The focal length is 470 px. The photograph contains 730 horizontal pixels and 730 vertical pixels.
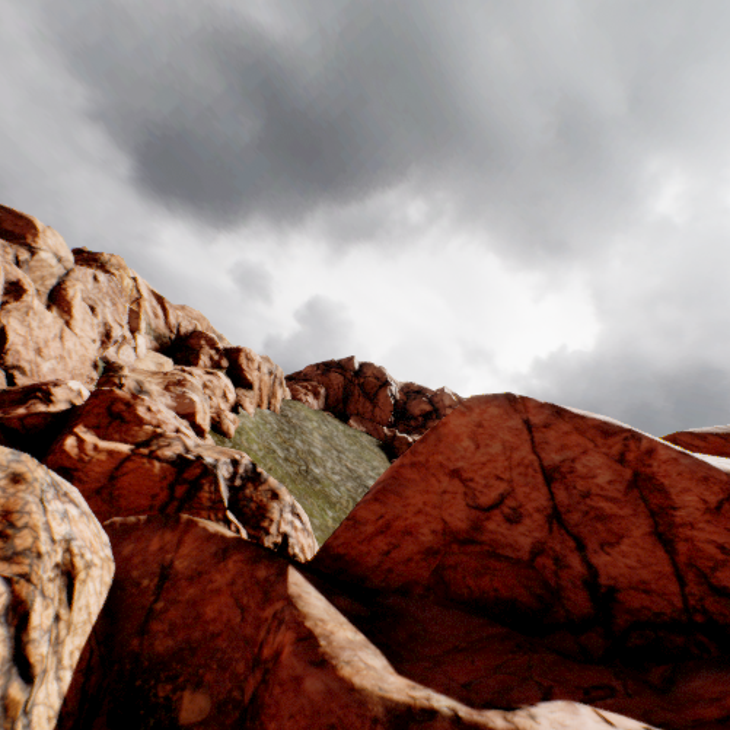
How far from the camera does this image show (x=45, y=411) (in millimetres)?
19545

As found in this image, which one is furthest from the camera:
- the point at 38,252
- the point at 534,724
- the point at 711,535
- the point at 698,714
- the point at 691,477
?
the point at 38,252

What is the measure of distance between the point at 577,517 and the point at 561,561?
1.89m

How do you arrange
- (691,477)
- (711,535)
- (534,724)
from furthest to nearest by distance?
1. (691,477)
2. (711,535)
3. (534,724)

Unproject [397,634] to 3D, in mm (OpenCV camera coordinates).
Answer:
(844, 6958, 11540)

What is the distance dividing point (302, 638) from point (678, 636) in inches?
514

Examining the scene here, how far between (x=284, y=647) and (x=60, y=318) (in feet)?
76.8

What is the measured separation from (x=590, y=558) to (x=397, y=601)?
7.96 meters

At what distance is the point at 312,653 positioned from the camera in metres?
9.69

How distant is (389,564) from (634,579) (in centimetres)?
895

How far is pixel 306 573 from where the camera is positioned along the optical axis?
12.8 metres

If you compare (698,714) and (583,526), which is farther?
(583,526)

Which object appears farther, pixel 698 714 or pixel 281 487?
pixel 281 487

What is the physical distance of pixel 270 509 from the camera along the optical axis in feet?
63.3

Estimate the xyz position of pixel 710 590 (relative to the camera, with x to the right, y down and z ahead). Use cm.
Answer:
(1169, 768, 1469)

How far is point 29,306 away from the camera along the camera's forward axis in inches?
922

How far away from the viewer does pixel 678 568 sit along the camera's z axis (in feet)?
50.7

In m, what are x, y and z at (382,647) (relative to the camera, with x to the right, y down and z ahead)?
(0.44, 6.76, 10.70)

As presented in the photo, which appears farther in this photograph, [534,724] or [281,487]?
[281,487]

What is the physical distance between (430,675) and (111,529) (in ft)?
35.0

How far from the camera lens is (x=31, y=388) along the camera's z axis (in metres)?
20.4

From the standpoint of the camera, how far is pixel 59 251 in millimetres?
26739

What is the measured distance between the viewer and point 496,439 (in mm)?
20709
